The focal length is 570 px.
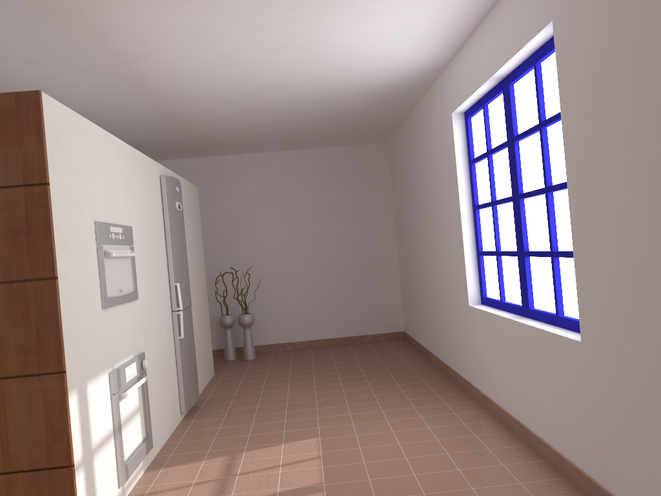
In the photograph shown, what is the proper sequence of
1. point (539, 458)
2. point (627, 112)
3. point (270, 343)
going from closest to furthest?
point (627, 112), point (539, 458), point (270, 343)

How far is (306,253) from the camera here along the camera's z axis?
23.6 ft

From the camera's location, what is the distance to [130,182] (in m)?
3.64

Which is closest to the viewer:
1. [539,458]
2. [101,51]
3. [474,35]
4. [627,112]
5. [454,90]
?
[627,112]

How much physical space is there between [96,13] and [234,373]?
4.03 m

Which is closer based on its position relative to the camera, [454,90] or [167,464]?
[167,464]

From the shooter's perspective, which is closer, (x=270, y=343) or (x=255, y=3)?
(x=255, y=3)

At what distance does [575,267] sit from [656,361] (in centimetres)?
62

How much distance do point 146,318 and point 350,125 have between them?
3.24 metres

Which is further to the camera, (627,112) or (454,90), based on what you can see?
(454,90)

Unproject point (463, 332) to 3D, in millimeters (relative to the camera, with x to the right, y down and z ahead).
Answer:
(1039, 662, 4462)

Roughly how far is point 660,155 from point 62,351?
2401mm

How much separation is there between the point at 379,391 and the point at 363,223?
288cm

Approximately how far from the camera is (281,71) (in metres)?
4.04

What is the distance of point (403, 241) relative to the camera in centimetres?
677

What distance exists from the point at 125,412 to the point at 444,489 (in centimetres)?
173

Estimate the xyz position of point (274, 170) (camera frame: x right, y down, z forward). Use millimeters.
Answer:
(-700, -967, 7178)

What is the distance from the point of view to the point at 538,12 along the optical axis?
2677 millimetres

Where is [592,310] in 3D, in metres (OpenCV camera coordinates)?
(1.11, 0.27, 2.41)

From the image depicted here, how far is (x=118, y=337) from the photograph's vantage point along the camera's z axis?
315 cm

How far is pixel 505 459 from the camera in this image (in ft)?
10.2

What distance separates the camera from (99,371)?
2.83m

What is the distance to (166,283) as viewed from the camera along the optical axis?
433cm
